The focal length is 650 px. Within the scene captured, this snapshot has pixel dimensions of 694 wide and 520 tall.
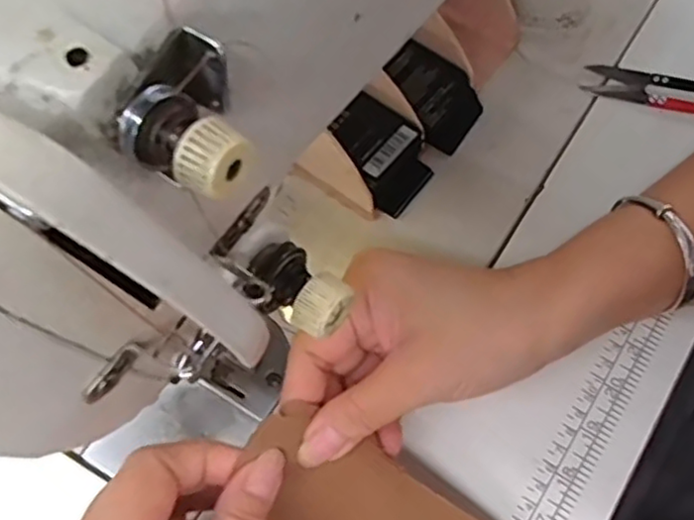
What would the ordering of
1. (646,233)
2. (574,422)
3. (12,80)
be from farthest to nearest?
(574,422)
(646,233)
(12,80)

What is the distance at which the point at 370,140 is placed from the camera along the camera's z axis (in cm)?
34.9

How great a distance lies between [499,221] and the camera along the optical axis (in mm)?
351

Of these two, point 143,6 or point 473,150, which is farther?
point 473,150

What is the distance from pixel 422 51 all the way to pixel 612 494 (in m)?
0.252

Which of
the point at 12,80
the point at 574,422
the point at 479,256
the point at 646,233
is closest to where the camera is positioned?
the point at 12,80

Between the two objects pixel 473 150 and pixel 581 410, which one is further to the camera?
pixel 473 150

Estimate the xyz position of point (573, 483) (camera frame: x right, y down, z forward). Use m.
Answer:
(0.109, 0.108, 0.295)

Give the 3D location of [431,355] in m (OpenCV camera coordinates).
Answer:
(0.035, 0.038, 0.259)

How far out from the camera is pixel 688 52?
356mm

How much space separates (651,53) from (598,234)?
0.153 metres

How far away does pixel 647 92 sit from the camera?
1.181 feet

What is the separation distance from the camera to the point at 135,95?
143mm

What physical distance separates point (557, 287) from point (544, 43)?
18.5 cm

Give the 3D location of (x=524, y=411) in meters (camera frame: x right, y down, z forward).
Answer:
(0.089, 0.076, 0.313)

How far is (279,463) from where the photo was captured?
268mm

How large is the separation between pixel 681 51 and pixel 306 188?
231 mm

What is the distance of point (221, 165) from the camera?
0.137 metres

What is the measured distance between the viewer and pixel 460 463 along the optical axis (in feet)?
1.014

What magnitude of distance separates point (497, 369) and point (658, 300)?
0.088 m

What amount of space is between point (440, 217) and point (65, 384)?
22.2cm

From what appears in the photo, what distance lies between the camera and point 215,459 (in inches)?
10.45
